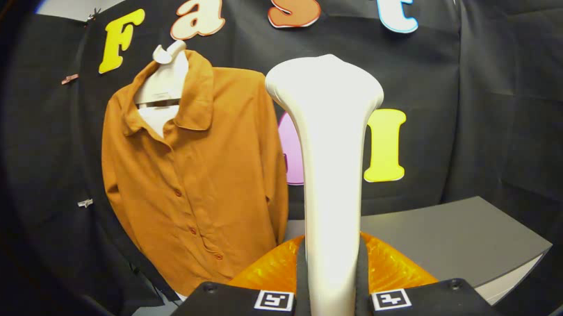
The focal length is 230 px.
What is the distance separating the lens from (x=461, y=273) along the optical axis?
9.22 inches

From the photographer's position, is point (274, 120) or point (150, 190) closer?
point (274, 120)

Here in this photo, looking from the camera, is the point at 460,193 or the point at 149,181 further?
the point at 460,193

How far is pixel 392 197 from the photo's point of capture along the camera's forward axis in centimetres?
82.7

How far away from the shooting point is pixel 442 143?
752 millimetres

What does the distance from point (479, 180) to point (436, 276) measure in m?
0.688

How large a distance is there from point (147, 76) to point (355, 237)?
0.491 meters

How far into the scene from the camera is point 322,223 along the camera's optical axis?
0.112m

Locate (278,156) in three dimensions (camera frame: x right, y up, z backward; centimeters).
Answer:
(-0.6, 0.3, -39.3)

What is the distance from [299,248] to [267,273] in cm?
2.9

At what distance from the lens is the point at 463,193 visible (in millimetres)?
736

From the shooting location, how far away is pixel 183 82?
0.381 meters

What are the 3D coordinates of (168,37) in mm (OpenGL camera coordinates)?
(-498, 524, -715)

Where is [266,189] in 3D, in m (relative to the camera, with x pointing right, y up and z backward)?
(-0.027, -0.063, -0.389)

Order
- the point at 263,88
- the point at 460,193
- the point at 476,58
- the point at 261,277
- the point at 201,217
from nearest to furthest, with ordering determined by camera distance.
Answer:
1. the point at 261,277
2. the point at 263,88
3. the point at 201,217
4. the point at 476,58
5. the point at 460,193

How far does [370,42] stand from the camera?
664 millimetres

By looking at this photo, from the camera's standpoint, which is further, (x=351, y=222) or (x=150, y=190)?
(x=150, y=190)

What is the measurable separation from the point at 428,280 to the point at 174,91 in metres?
0.457

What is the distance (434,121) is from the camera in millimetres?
729

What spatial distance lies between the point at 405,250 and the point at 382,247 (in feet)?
1.045

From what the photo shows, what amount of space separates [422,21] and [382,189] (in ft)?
2.616

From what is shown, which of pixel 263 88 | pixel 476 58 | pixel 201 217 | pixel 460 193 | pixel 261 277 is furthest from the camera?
pixel 460 193

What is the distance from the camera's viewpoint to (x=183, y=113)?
0.361 meters
